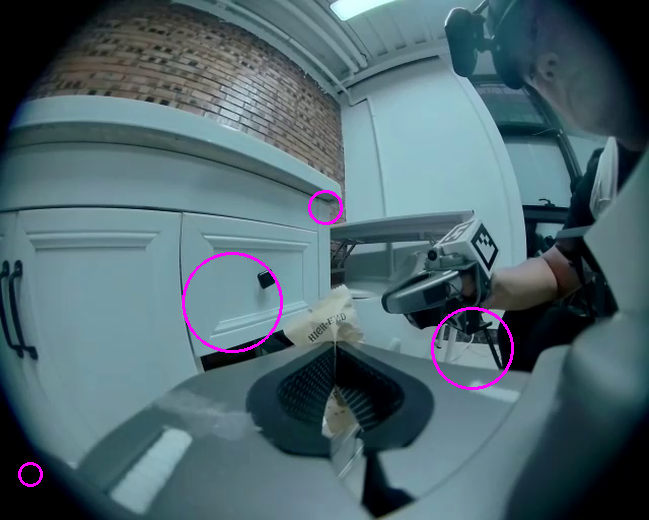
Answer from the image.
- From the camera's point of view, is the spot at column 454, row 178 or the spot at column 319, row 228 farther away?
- Of the spot at column 319, row 228 and the spot at column 454, row 178, the one sitting further away is the spot at column 454, row 178.
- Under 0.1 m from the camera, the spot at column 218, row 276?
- nope
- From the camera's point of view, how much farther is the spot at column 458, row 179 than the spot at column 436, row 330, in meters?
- Relative to the camera, the spot at column 458, row 179 is deeper than the spot at column 436, row 330 by 0.225 m.
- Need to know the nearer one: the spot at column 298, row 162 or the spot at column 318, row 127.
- In the comparison between the spot at column 298, row 162 and the spot at column 318, row 127, the closer to the camera is the spot at column 298, row 162.
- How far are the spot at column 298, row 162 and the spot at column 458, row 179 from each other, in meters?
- The real-world distance between the spot at column 298, row 162 and the spot at column 458, row 179 is approximately 1.164 m.
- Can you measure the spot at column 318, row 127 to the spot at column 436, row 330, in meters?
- Measured point to point, the spot at column 318, row 127 and the spot at column 436, row 330 are 1.612 m apart.
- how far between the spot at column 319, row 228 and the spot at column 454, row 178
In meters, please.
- The direct distance between the spot at column 319, row 228 and the spot at column 454, row 178 works out to 1.128 m.
